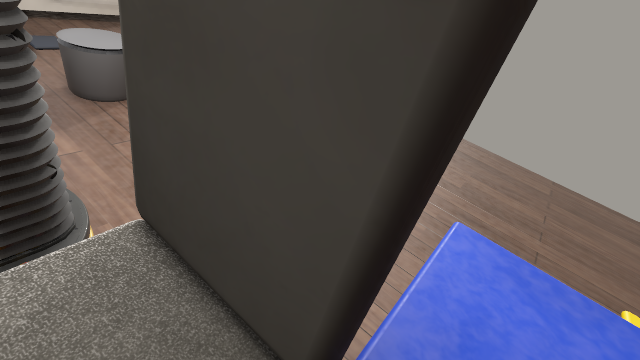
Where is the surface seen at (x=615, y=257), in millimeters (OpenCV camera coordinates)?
(1804, 473, 1975)

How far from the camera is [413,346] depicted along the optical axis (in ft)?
1.975

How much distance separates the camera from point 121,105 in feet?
6.639

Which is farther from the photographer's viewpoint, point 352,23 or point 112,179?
point 112,179

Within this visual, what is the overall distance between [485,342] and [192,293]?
1.896ft

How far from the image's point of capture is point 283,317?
45.2 centimetres

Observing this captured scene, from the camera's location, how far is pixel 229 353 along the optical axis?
51.3cm

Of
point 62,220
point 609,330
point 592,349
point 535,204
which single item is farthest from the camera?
point 535,204

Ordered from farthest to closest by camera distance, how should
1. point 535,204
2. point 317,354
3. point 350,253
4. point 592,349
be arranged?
point 535,204, point 592,349, point 317,354, point 350,253

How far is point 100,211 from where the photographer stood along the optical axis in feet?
4.257

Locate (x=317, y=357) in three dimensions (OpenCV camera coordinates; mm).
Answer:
(-3, 241, 440)

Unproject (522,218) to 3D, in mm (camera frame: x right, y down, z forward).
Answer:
(1308, 249, 2090)

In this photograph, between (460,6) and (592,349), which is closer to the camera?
(460,6)

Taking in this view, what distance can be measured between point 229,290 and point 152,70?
35.2 cm

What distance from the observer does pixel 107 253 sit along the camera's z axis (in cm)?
60.5

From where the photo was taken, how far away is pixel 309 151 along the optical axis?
0.325m

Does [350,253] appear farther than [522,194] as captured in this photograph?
No

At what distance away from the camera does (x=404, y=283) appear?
1.379 metres

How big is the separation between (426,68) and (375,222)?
5.66 inches

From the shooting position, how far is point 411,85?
243mm

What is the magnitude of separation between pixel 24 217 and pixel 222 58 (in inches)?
29.37

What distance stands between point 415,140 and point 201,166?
0.315 metres

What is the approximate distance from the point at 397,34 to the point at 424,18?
21 mm
